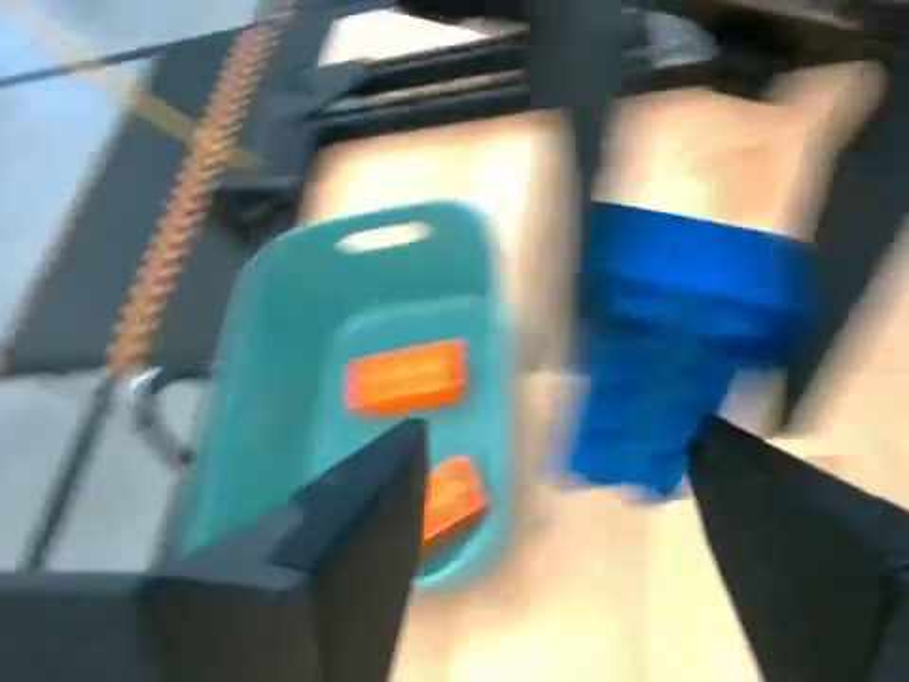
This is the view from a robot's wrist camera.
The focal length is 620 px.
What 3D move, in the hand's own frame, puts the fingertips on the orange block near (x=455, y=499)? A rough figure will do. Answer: left: 35 millimetres / down: 119 millimetres / forward: 164 millimetres
